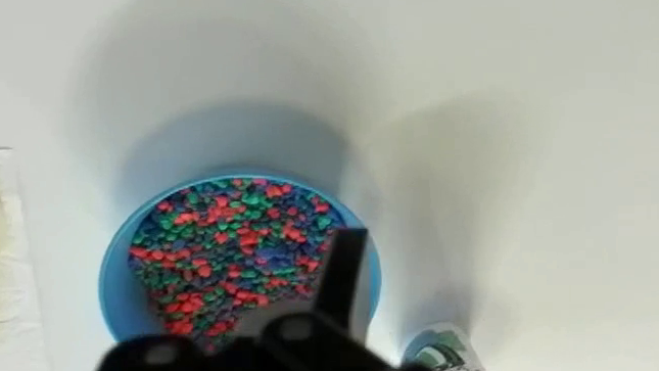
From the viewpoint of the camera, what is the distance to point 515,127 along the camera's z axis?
530mm

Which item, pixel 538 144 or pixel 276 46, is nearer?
pixel 276 46

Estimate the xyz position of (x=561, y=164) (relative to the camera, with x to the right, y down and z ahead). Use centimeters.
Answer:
(17.5, -1.6, 54.9)

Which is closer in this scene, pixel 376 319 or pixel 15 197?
pixel 15 197

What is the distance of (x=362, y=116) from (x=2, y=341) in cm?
30.6

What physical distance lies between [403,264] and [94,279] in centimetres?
22.2

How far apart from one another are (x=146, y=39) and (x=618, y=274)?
0.412 meters

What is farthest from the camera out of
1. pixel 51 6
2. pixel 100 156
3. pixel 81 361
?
pixel 81 361

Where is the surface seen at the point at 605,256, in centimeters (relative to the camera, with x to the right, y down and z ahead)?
(22.8, 5.9, 59.7)

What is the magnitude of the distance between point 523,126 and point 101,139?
286 millimetres

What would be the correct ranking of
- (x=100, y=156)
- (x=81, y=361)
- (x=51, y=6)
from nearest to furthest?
(x=51, y=6)
(x=100, y=156)
(x=81, y=361)

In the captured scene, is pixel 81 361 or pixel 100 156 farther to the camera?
pixel 81 361

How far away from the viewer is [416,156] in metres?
0.533

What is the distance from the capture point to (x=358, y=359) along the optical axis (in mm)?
108

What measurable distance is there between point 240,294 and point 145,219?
0.089 meters

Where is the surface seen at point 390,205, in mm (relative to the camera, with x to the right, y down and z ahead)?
(46, 15, 551)

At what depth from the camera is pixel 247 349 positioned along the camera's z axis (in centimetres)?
11.8

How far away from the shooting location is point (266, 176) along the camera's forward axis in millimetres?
463

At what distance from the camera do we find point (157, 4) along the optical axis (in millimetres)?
466

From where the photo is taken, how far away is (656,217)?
58.6cm

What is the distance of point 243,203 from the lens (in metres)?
0.491

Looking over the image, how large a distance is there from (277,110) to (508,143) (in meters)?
0.168

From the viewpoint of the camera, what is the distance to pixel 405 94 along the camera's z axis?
0.508 meters
